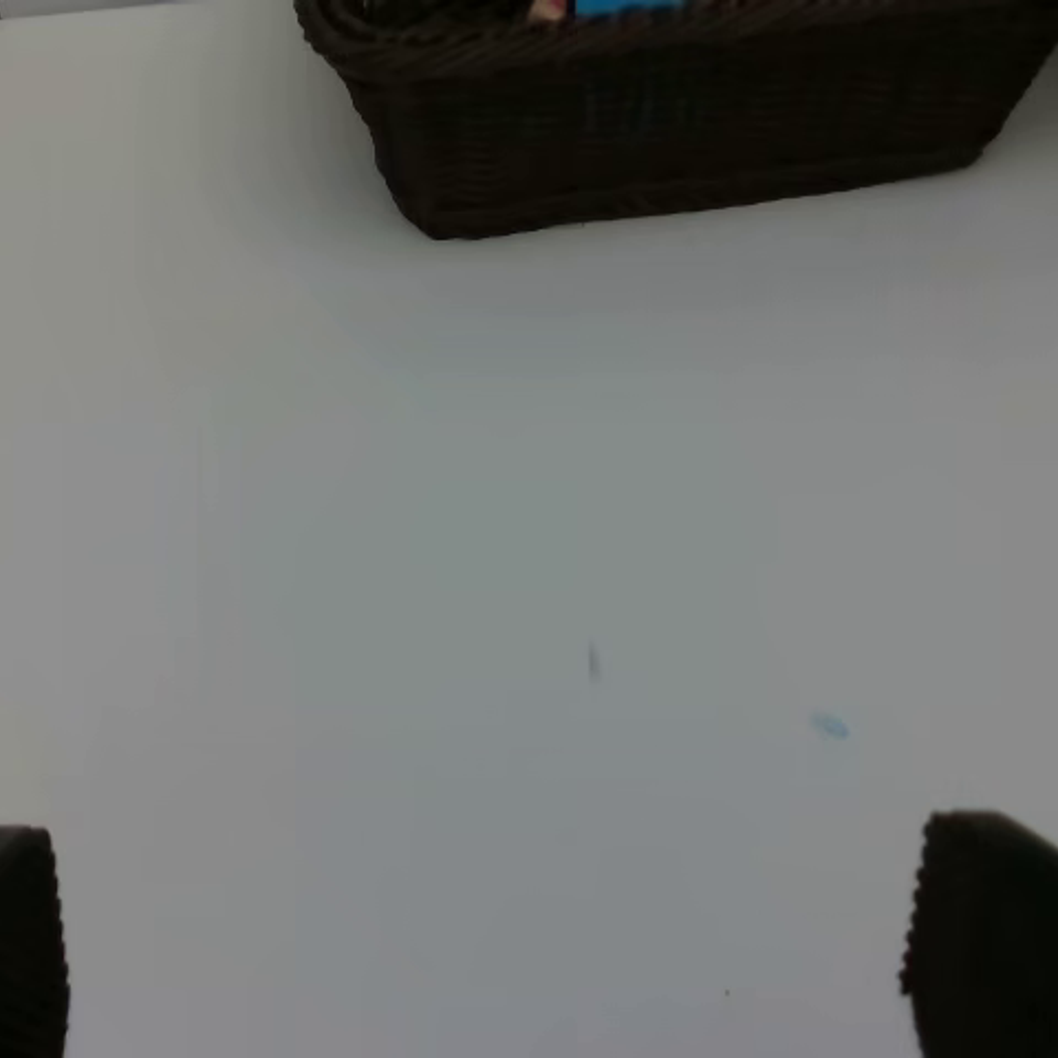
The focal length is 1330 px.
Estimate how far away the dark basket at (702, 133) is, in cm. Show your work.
True size ≈ 22.9 cm
Edge pixels: (362, 120), (1006, 120)
Apparent size = 1006 - 362 = 644 px
Distance = focal length · true size / apparent size = 1330 · 22.9 / 644 = 47.3 cm
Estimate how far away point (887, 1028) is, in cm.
31.6
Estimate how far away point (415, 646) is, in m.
0.391
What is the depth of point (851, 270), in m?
0.478
